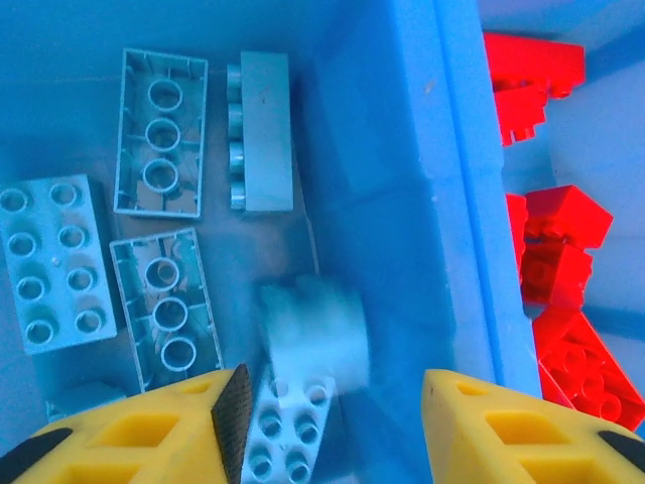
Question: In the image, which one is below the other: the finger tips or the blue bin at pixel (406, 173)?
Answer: the finger tips

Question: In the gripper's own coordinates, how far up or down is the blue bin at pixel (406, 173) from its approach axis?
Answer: 0.045 meters up

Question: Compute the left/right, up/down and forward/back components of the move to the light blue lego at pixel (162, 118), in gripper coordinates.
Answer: 0.065 meters to the left, 0.050 meters up and 0.086 meters forward

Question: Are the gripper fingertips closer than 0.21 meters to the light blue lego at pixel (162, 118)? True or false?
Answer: true

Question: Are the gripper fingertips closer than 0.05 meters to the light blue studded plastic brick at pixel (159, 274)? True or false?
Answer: false

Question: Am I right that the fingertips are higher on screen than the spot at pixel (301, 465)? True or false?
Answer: true

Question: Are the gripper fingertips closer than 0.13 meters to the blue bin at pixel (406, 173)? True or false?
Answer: true

